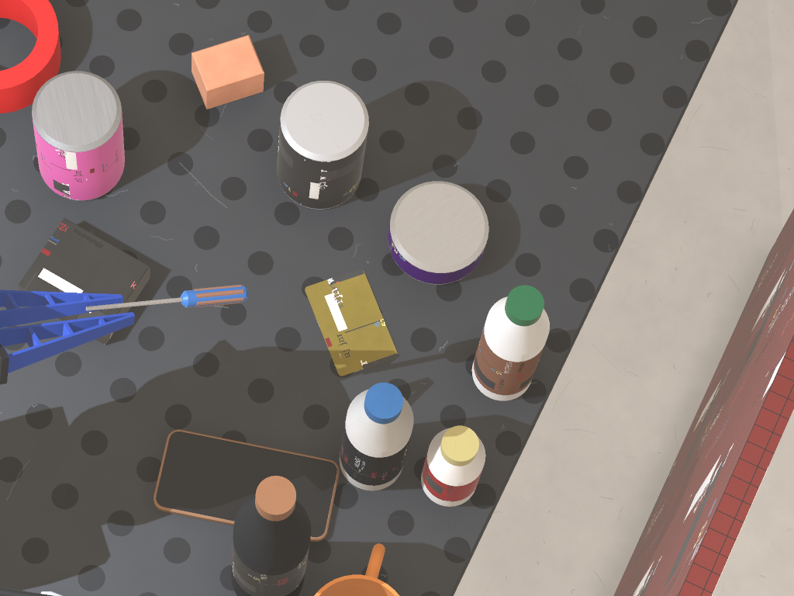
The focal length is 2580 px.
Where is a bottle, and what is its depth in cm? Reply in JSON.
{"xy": [376, 437], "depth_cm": 204.0}
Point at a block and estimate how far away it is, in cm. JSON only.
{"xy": [227, 71], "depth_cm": 223.5}
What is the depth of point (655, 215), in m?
2.981
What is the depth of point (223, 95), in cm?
225.0
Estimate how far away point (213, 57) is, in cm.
223.9
